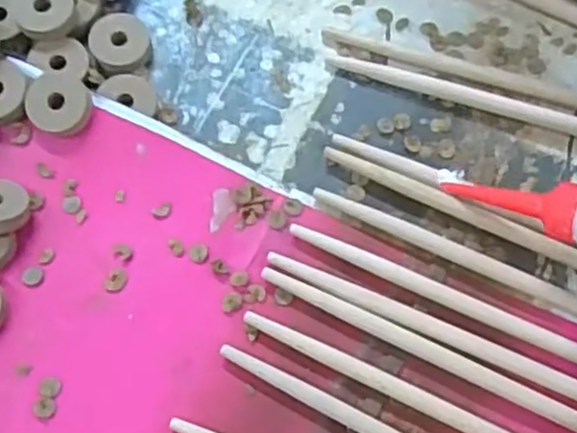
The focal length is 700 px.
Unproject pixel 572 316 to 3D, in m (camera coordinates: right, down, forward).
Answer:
(0.154, 0.054, 0.371)

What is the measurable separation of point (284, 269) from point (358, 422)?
0.09 metres

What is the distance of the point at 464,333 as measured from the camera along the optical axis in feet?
1.22

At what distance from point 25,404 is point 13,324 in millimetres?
44

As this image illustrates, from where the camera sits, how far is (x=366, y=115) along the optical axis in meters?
0.43

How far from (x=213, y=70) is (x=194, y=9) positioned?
42mm

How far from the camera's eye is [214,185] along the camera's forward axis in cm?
40.9

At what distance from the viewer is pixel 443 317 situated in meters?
0.38

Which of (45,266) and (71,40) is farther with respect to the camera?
(71,40)

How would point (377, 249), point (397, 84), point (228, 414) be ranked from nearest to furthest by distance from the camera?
point (228, 414) < point (377, 249) < point (397, 84)

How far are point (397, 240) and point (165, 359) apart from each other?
144 millimetres

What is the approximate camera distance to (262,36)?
0.45 m

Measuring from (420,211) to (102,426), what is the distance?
210 mm

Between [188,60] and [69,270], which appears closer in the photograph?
[69,270]

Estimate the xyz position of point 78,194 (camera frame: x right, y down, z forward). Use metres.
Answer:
(-0.117, -0.011, 0.407)

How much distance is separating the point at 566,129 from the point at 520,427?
0.601ft

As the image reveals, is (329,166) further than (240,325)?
Yes

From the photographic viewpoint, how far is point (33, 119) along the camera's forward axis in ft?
1.35

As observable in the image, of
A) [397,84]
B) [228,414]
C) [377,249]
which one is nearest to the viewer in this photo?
[228,414]

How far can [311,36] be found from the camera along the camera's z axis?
45.1 centimetres

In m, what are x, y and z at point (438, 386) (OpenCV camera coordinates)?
(0.080, 0.090, 0.362)

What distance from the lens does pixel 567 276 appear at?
1.278 feet

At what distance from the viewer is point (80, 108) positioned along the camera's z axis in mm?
417
